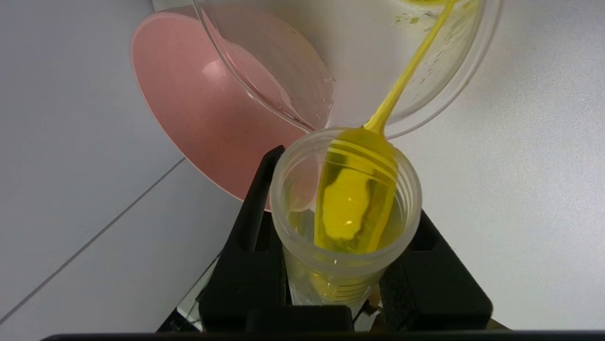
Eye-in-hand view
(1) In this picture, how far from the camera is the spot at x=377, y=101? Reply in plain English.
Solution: From where the picture was taken, the spot at x=377, y=101 is about 21.8 centimetres away.
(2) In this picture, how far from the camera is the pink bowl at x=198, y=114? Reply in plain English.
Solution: From where the picture was taken, the pink bowl at x=198, y=114 is about 25.5 centimetres away.
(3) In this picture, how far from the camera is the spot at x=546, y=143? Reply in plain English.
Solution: From where the picture was taken, the spot at x=546, y=143 is about 16.9 centimetres away.
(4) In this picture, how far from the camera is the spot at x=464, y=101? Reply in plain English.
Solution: From where the picture was taken, the spot at x=464, y=101 is about 17.9 centimetres away.
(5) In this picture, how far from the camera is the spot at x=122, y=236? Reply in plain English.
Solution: From where the picture was taken, the spot at x=122, y=236 is about 36.5 centimetres away.
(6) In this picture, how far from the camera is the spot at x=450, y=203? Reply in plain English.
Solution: From where the picture was taken, the spot at x=450, y=203 is about 24.2 centimetres away.
